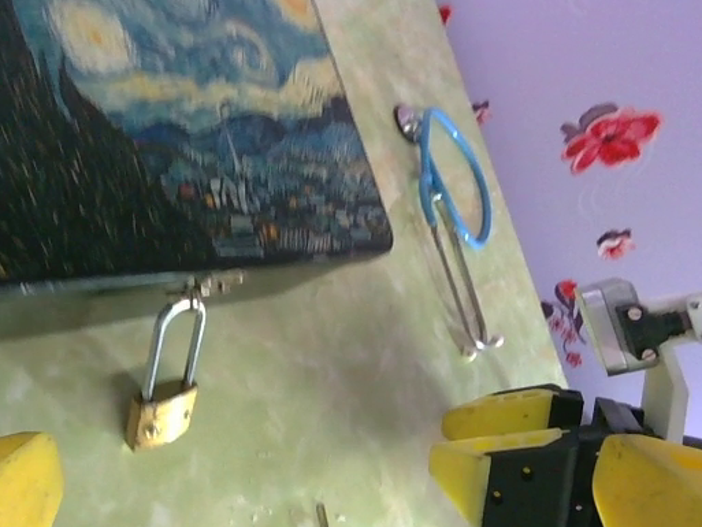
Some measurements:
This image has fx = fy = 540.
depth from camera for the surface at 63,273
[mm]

149

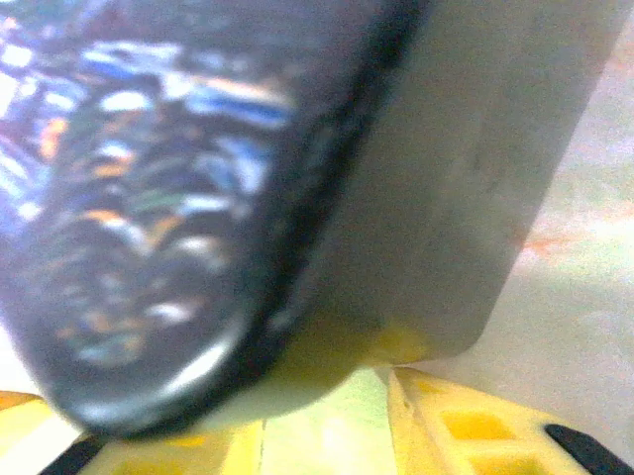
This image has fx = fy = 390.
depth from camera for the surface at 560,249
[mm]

86

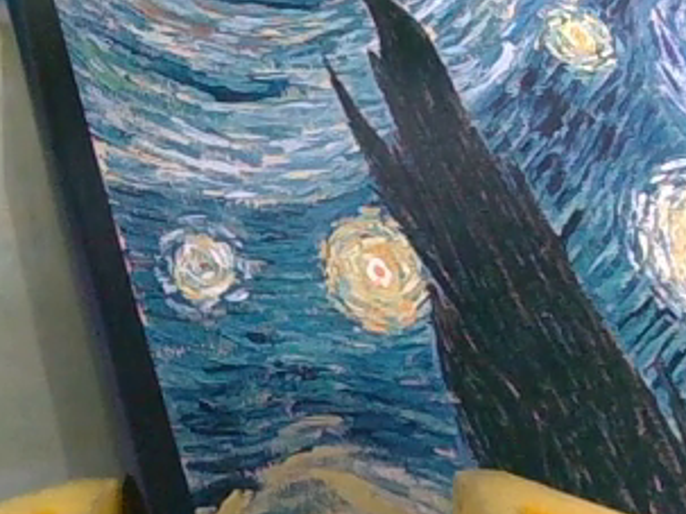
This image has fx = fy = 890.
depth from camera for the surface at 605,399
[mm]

113

